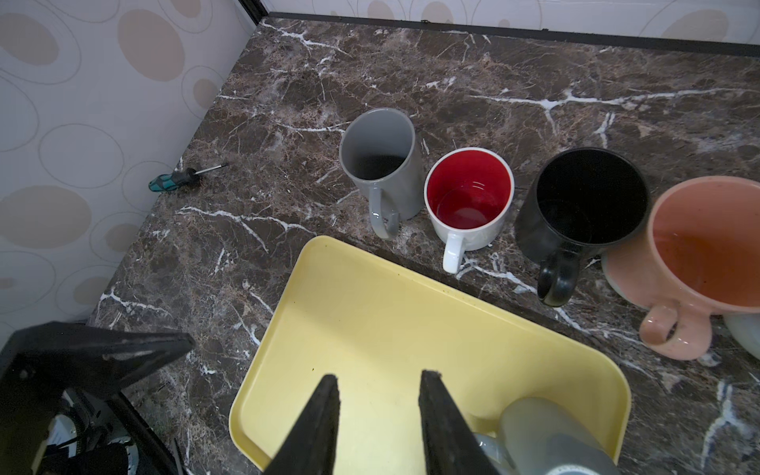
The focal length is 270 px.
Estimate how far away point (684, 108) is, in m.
0.296
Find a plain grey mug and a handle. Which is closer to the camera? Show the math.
Plain grey mug: at (378, 154), depth ≈ 32.0 cm
Handle: at (560, 268), depth ≈ 22.2 cm
Comparison: 22.2 < 32.0
Answer: handle
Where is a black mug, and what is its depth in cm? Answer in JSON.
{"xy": [584, 208], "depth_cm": 28.1}
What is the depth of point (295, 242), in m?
0.400
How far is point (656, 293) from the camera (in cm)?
20.6
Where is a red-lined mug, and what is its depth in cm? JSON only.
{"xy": [471, 180], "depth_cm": 31.0}
